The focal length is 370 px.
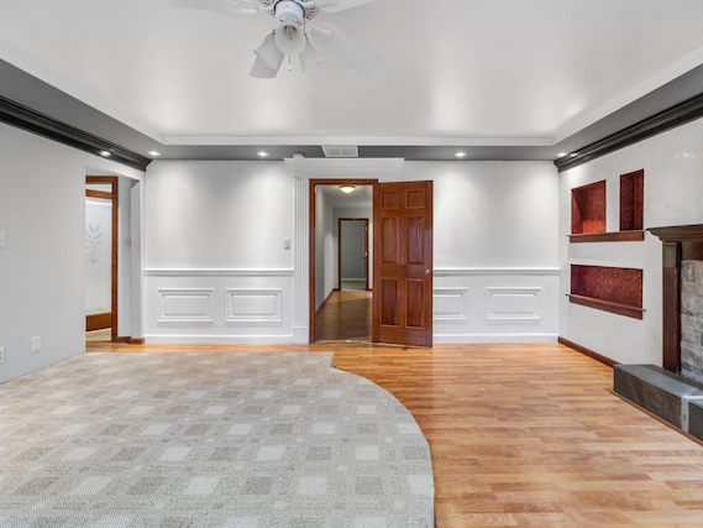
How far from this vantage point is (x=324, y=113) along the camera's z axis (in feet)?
11.2

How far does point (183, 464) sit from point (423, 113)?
3.18 meters

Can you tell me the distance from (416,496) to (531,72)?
2.79 m

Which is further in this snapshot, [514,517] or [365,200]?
[365,200]

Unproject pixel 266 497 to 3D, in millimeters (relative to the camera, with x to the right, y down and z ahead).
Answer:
(-367, 1013, 1617)

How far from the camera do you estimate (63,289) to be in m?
3.74

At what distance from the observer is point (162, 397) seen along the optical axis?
9.00ft

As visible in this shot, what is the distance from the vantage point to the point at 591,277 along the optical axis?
4.49 meters

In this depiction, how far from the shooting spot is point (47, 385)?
3026mm

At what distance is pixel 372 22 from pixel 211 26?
36.2 inches

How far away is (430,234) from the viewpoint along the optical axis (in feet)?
15.0

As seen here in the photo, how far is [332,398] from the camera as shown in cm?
270

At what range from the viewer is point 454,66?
2536 millimetres

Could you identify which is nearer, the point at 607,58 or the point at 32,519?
the point at 32,519

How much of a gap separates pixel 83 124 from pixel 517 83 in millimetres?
3814

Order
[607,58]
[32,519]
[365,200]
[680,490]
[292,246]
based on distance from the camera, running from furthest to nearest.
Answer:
1. [365,200]
2. [292,246]
3. [607,58]
4. [680,490]
5. [32,519]

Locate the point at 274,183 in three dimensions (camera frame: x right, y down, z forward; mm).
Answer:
(-994, -1050, 4876)

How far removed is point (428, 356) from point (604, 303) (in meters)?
2.01

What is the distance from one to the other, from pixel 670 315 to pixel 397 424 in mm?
2566

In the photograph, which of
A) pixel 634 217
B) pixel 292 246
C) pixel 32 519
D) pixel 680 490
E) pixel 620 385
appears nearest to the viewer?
pixel 32 519

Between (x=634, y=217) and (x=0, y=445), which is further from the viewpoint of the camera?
(x=634, y=217)

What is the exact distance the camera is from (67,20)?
212 cm

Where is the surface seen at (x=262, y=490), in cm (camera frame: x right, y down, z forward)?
(-39, 101, 167)
